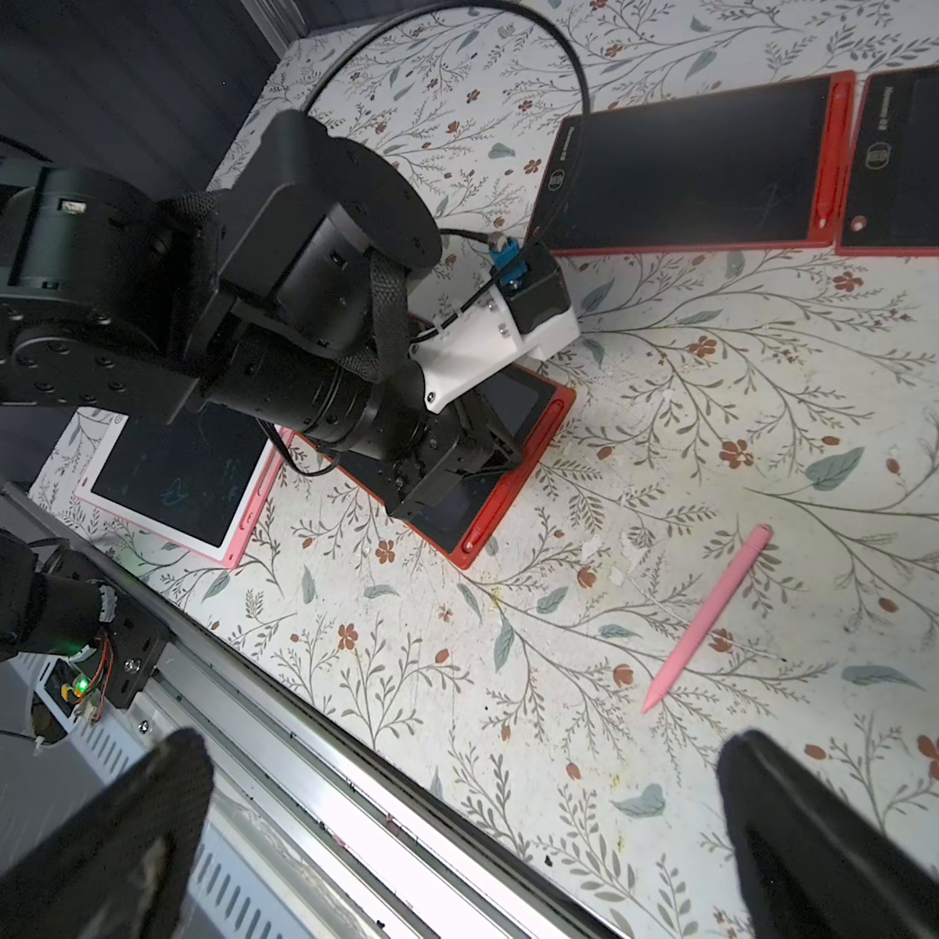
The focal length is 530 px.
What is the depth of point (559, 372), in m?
0.39
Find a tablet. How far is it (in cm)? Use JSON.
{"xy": [185, 477], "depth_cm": 52.3}
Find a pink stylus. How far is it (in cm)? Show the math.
Pixel: (759, 536)
Edges: (643, 712), (767, 526)
Size in pixels = sqrt((767 - 643)^2 + (712 - 526)^2) = 224 px
Physical size: about 12.0 cm
Depth = focal length * physical size / size in pixels = 530 * 12.0 / 224 = 28.4 cm
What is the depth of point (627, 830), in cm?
27.7
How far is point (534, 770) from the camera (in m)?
0.30
